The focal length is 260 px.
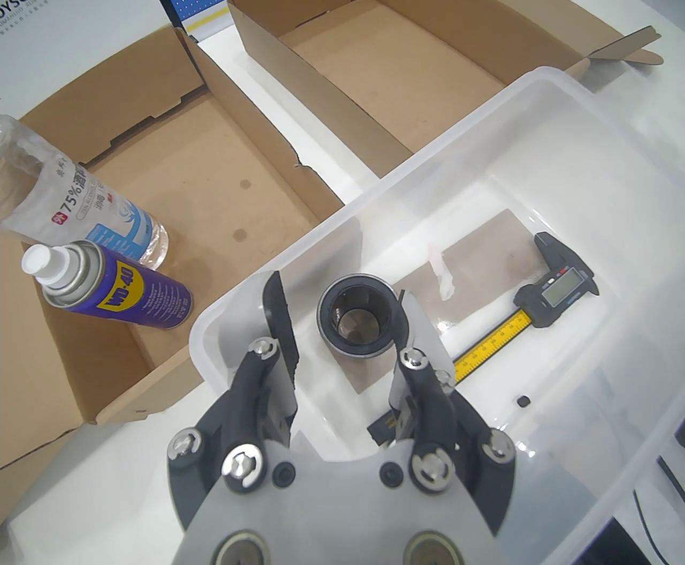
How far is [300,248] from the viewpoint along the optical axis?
13.6 cm

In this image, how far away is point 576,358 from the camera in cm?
20.4

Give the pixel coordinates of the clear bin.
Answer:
[535,81]

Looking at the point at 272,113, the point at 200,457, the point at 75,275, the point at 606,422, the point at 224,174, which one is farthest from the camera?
the point at 272,113

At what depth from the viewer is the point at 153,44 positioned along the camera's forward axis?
241 millimetres

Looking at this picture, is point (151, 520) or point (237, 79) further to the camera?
point (237, 79)

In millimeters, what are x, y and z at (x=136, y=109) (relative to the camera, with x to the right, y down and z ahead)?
(-226, -206, 269)

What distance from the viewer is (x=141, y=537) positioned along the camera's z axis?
0.611 ft

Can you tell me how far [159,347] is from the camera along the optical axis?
0.730ft

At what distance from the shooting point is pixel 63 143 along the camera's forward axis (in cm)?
25.0

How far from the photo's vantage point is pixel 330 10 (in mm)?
329

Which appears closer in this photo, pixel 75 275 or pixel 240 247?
pixel 75 275

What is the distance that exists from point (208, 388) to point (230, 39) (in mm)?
444

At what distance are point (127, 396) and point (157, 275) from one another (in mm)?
88

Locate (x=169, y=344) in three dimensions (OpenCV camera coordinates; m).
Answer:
(-0.149, 0.045, 0.223)

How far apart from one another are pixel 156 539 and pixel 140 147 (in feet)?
1.273

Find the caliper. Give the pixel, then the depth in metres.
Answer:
(555, 292), 0.202 metres

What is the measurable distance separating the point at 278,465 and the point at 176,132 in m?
0.362

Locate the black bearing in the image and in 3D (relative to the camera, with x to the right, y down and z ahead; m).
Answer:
[356, 319], at (0.016, 0.022, 0.216)

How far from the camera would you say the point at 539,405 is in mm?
196
